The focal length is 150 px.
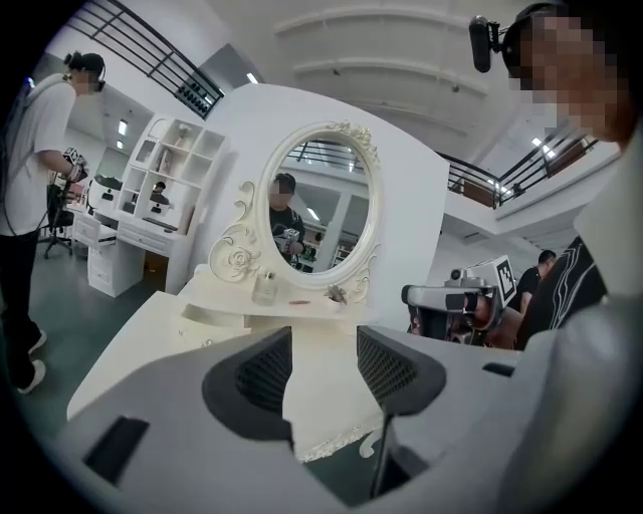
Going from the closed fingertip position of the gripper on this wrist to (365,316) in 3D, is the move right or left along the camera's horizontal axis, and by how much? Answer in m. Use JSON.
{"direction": "right", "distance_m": 0.168}

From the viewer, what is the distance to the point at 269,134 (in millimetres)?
1461

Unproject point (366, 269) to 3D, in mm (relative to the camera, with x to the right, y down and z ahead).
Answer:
(201, 67, 694)

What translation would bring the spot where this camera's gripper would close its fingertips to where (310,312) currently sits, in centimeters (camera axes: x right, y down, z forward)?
(-4.9, 13.8, 37.3)

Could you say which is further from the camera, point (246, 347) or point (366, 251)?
point (366, 251)

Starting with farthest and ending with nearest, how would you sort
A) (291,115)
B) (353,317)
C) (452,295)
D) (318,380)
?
(291,115)
(353,317)
(318,380)
(452,295)

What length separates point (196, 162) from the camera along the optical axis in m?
1.185

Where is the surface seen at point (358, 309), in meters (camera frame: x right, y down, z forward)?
(0.156, 0.245, 0.651)

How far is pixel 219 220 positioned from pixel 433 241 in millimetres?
1988

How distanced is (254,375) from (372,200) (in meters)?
0.759

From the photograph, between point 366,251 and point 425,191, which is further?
point 425,191

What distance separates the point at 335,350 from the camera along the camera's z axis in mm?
454

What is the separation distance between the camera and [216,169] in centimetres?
134.5

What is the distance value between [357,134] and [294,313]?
2.351 feet

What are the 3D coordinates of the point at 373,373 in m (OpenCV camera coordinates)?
(0.033, 0.079, 0.083)

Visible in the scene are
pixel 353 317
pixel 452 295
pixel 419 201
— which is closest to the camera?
pixel 452 295

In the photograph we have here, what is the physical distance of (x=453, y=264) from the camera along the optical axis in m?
3.111

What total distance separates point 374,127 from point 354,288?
1324 millimetres

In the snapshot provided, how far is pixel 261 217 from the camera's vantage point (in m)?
0.425

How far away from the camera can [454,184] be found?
2.482 metres

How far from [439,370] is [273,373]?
0.303 feet

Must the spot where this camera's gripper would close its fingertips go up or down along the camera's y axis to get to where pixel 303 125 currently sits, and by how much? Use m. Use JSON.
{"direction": "up", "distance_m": 0.501}

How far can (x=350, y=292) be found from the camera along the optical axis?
66.0cm

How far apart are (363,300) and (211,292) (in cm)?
63.4

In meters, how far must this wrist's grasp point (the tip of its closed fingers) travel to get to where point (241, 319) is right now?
0.329

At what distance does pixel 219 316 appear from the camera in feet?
1.047

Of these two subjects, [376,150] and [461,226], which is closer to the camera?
[376,150]
